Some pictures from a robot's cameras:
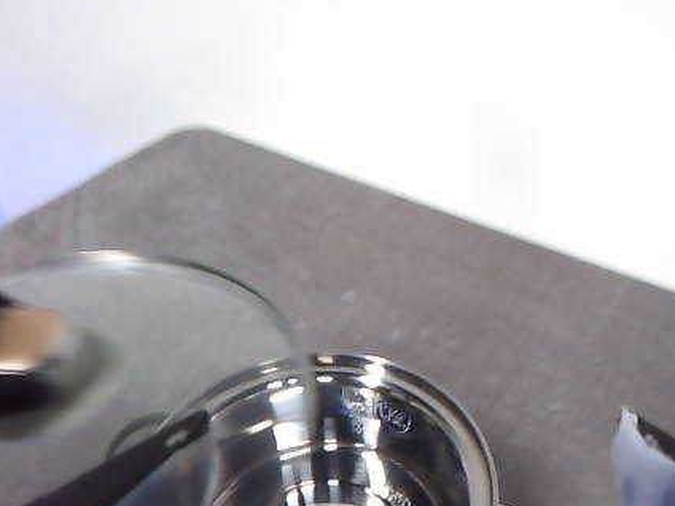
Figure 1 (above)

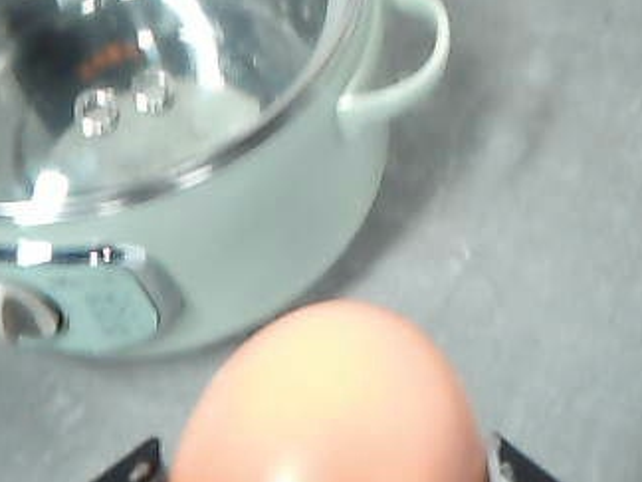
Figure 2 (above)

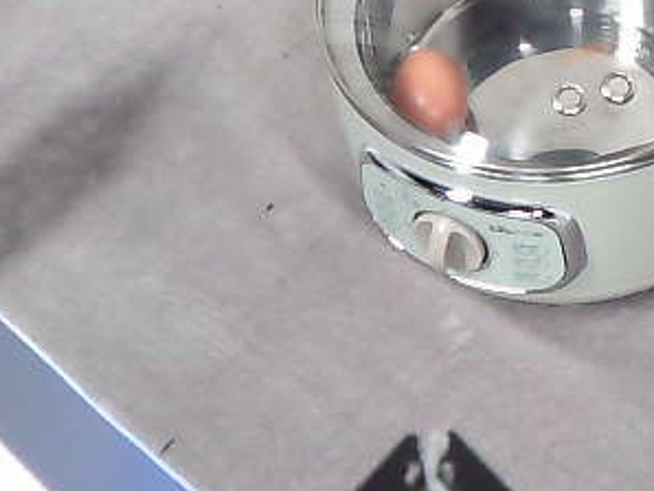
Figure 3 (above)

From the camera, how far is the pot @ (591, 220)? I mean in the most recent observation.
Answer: 440 mm
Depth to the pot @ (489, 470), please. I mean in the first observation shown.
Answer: 458 mm
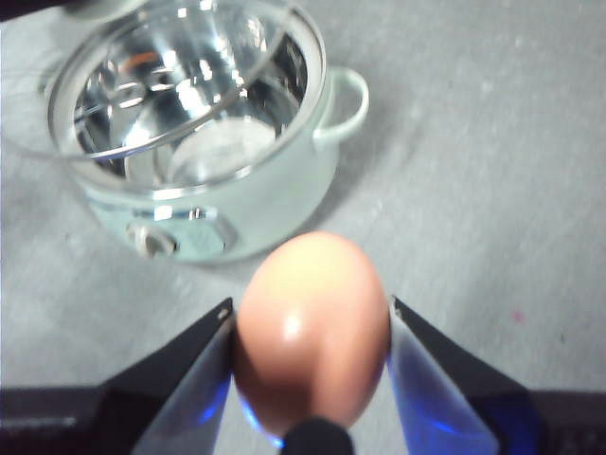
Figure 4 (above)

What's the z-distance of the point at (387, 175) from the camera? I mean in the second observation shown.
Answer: 484 mm
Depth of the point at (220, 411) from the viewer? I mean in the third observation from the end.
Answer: 111 mm
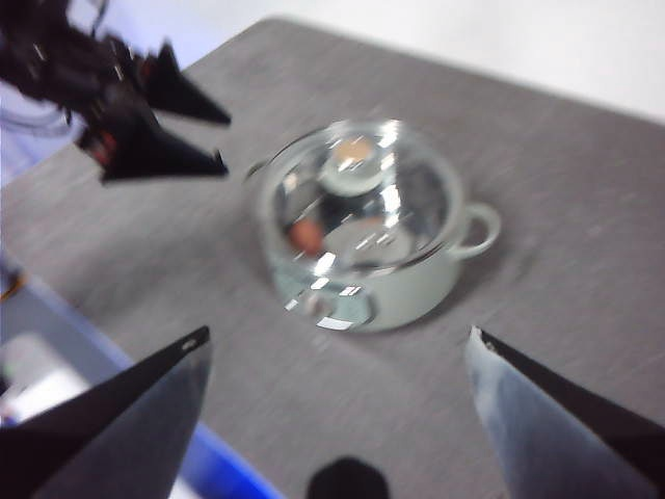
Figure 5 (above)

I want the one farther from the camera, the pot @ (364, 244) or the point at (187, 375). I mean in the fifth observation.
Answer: The pot @ (364, 244)
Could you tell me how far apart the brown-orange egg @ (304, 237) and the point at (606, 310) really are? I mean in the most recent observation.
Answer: 374 mm
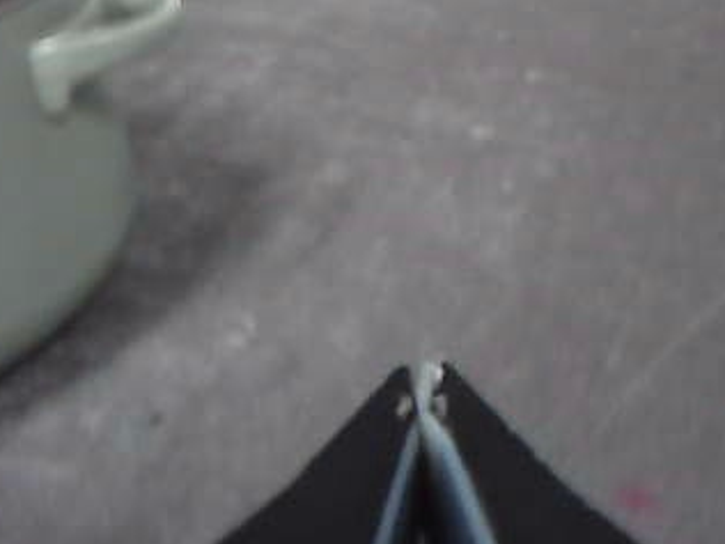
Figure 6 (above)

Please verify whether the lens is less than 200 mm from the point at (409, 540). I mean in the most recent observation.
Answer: Yes
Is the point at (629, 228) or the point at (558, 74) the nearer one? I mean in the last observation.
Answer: The point at (629, 228)
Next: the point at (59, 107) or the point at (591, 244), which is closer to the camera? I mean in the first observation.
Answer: The point at (591, 244)
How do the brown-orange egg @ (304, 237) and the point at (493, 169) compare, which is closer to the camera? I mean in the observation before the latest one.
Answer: The brown-orange egg @ (304, 237)
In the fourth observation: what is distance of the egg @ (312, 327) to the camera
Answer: 99 mm
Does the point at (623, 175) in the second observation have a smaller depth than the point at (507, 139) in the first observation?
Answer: Yes
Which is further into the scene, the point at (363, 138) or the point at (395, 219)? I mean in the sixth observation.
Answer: The point at (363, 138)
